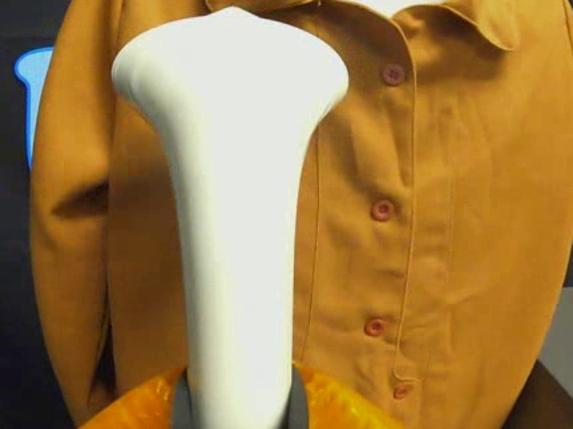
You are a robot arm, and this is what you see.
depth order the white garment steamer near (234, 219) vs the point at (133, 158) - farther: The point at (133, 158)
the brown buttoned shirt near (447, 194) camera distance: 12 in
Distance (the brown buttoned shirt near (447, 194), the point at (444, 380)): 7 in
